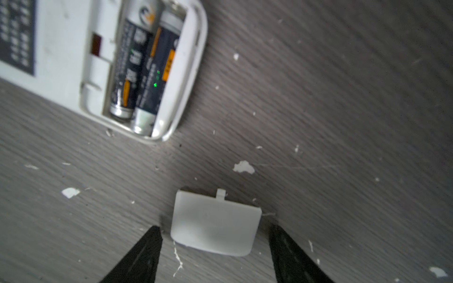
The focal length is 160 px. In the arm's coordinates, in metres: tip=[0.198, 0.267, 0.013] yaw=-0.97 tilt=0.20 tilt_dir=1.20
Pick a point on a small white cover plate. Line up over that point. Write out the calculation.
Small white cover plate: pixel (214, 225)
Going straight down, the gripper lands at: (215, 234)
Offset right in the picture ≈ 0.000 m
Offset up in the picture ≈ 0.005 m
Picture right, in the arm's axes = (cos(yaw), sin(yaw)) = (cos(-0.97), sin(-0.97)) = (0.565, -0.825)
Picture up, in the arm's axes = (-sin(yaw), cos(yaw)) = (0.825, 0.565)
Move = offset right * picture right + offset up * picture up = 0.000 * (0.565, -0.825) + 0.005 * (0.825, 0.565) = (0.004, 0.003) m
Goal = tip + move = (0.198, 0.267) + (0.004, 0.003) = (0.202, 0.270) m
Length of the move = sqrt(0.004^2 + 0.003^2) = 0.005 m
Already lined up (within 0.02 m)? 0.005 < 0.02, so yes
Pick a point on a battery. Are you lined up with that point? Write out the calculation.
Battery: pixel (161, 51)
Going straight down, the gripper lands at: (215, 234)
Offset right in the picture ≈ -0.018 m
Offset up in the picture ≈ 0.089 m
Picture right, in the arm's axes = (cos(yaw), sin(yaw)) = (cos(-0.97), sin(-0.97)) = (0.565, -0.825)
Picture up, in the arm's axes = (-sin(yaw), cos(yaw)) = (0.825, 0.565)
Move = offset right * picture right + offset up * picture up = -0.018 * (0.565, -0.825) + 0.089 * (0.825, 0.565) = (0.063, 0.065) m
Goal = tip + move = (0.198, 0.267) + (0.063, 0.065) = (0.261, 0.332) m
Length of the move = sqrt(0.063^2 + 0.065^2) = 0.091 m
Lined up (within 0.02 m)? 0.091 >= 0.02, so no
